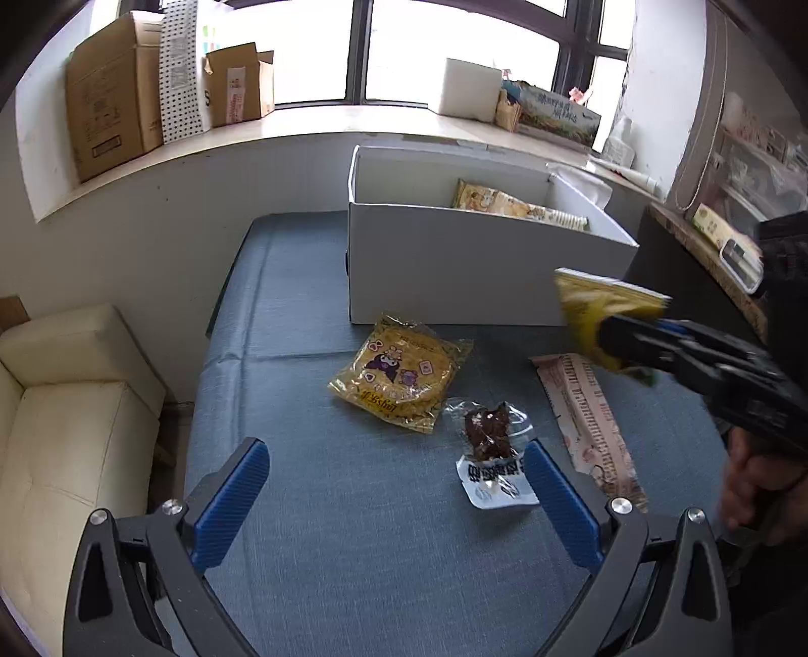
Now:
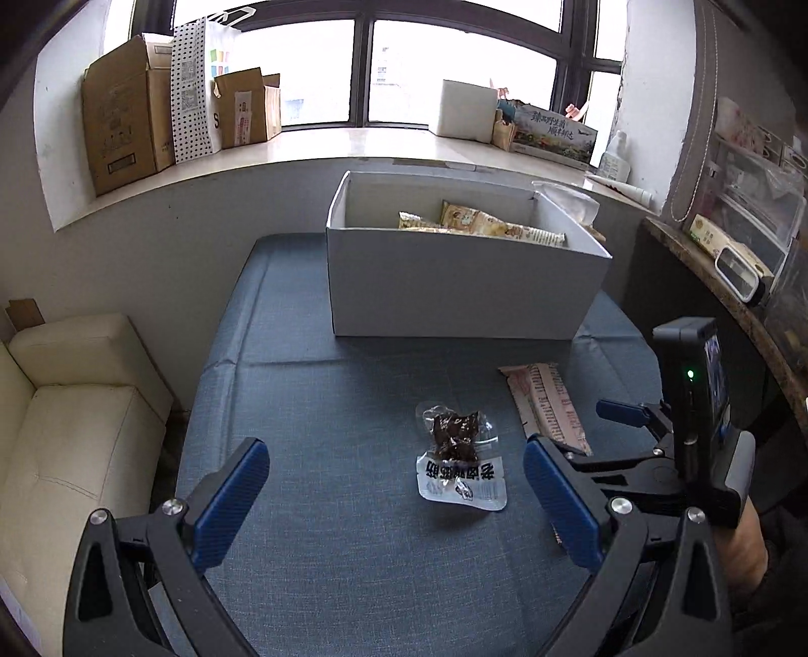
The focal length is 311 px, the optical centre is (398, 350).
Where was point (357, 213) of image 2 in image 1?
[369, 189]
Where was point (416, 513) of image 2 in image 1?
[459, 519]
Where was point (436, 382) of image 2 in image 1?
[466, 373]
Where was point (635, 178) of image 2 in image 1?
[639, 164]
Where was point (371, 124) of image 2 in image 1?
[369, 101]
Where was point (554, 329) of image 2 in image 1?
hidden
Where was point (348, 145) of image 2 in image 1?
[346, 122]
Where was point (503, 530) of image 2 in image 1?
[546, 530]
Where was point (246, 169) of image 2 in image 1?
[240, 146]
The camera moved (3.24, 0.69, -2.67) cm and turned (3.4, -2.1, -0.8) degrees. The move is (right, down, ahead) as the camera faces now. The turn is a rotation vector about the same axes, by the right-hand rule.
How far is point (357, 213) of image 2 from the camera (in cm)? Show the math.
Match in image 1: (369, 189)
Lens distortion: too large to triangulate
Depth ~ 41.0 cm
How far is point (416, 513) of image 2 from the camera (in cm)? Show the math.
Match in image 1: (459, 519)
Lens distortion: too large to triangulate
Depth ~ 19.9 cm
